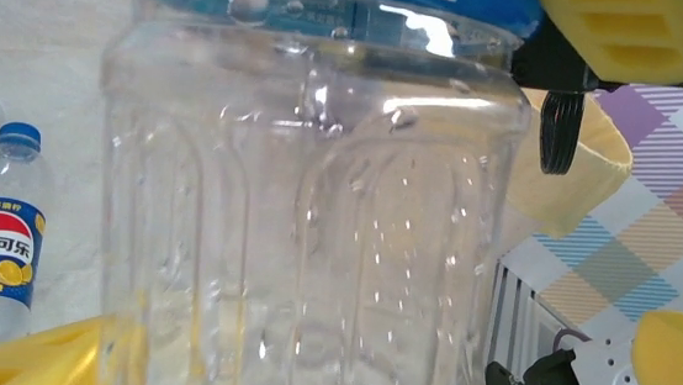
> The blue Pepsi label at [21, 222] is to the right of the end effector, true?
No
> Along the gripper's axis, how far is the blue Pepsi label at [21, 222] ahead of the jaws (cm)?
Ignoring sideways offset, the blue Pepsi label at [21, 222] is ahead of the fingertips along the approach axis by 21.4 cm.
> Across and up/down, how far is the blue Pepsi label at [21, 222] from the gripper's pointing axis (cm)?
The sideways and vertical offset from the gripper's axis to the blue Pepsi label at [21, 222] is 25.6 cm to the left and 11.7 cm down.
